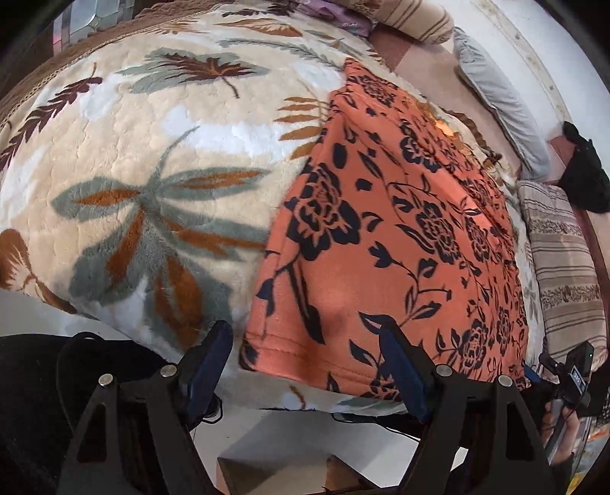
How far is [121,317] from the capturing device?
102 millimetres

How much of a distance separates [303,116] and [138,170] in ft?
0.501

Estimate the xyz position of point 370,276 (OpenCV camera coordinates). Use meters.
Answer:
(0.045, 0.010, 0.156)

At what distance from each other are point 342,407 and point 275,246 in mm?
146

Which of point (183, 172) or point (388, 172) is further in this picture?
point (388, 172)

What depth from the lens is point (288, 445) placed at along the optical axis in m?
0.487

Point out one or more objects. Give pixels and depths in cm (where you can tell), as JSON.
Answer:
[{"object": "orange floral garment", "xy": [397, 213], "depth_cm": 18.9}, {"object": "striped pillow", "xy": [564, 267]}, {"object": "plush leaf-print blanket", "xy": [153, 160], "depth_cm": 11.8}]

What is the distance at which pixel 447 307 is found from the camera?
182mm

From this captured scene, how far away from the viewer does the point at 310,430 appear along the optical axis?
522 mm

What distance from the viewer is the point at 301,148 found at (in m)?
0.169

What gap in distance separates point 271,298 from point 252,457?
60.2cm

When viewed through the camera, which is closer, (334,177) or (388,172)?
(334,177)

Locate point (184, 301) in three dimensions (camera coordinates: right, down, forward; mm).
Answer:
(-64, 21, 112)

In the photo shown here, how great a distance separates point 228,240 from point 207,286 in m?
0.028

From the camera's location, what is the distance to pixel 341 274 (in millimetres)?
147

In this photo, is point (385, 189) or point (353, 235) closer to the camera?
point (353, 235)

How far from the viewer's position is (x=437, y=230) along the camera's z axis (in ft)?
0.699

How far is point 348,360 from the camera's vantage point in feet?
0.454
